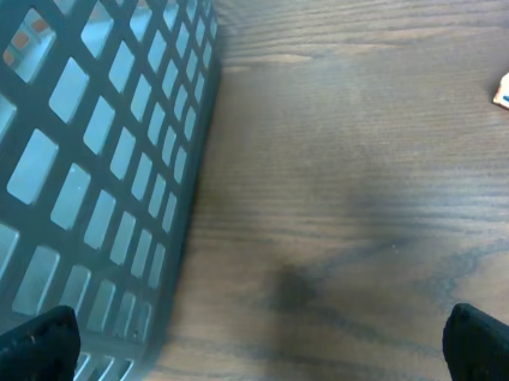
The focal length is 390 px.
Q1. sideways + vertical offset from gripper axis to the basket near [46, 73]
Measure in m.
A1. 0.075 m left, then 0.048 m up.

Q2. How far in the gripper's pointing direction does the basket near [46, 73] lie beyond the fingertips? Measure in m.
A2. 0.070 m.

